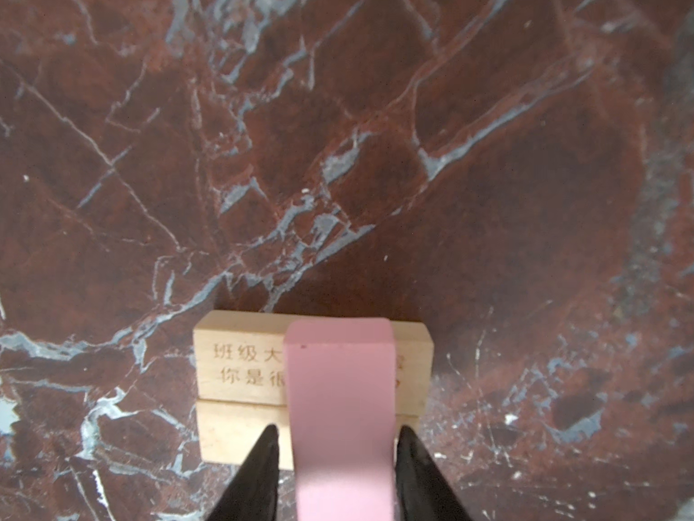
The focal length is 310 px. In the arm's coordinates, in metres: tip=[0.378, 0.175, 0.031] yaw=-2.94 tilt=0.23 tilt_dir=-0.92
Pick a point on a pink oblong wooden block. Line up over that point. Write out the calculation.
Pink oblong wooden block: at (341, 390)
Spot straight below the gripper: (331, 440)
Offset right in the picture ≈ 0.004 m
Offset up in the picture ≈ 0.023 m
Picture right, in the arm's axes = (cos(yaw), sin(yaw)) = (cos(-2.94), sin(-2.94)) = (-0.980, -0.200)
Picture up, in the arm's axes = (-sin(yaw), cos(yaw)) = (0.200, -0.980)
Move = offset right × picture right + offset up × picture up = 0.004 × (-0.980, -0.200) + 0.023 × (0.200, -0.980) = (0.001, -0.023) m
Goal = tip + move = (0.378, 0.175) + (0.001, -0.023) = (0.379, 0.152) m
Distance to move = √(0.001² + (-0.023)²) = 0.023 m
Lined up to begin with (within 0.02 m)? 0.023 ≥ 0.02, so no
